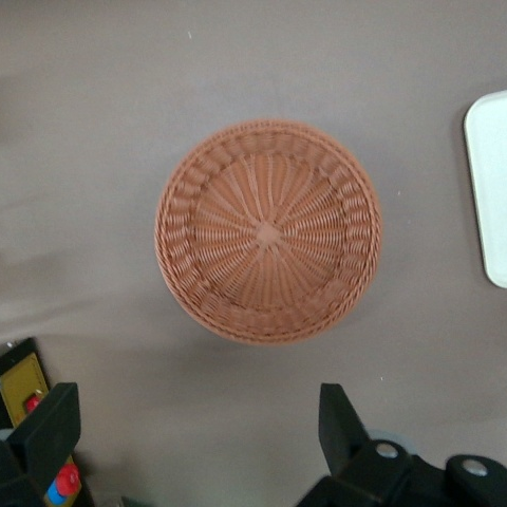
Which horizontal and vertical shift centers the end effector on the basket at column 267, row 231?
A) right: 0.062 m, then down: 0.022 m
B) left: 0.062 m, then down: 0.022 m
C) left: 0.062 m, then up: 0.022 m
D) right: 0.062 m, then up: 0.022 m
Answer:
D
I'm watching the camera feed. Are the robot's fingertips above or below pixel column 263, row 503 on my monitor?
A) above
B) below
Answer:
A
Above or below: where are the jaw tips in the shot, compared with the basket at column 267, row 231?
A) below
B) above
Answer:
A
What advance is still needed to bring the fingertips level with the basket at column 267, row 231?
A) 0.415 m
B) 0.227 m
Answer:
A
